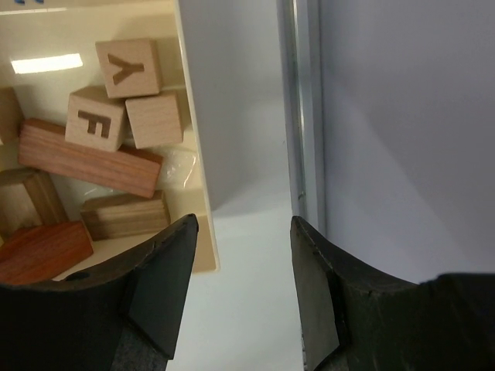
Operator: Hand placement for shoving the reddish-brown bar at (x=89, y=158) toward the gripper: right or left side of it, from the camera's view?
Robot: left
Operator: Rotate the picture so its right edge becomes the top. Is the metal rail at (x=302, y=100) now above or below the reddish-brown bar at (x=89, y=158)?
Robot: above
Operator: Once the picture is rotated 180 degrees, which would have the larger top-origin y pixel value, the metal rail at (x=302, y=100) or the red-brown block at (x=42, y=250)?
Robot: the metal rail
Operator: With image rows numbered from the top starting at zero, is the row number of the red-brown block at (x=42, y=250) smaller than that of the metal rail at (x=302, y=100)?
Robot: no
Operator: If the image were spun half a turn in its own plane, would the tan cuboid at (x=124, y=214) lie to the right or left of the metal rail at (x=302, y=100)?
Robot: right
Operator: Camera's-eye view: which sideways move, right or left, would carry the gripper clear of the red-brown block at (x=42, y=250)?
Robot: right
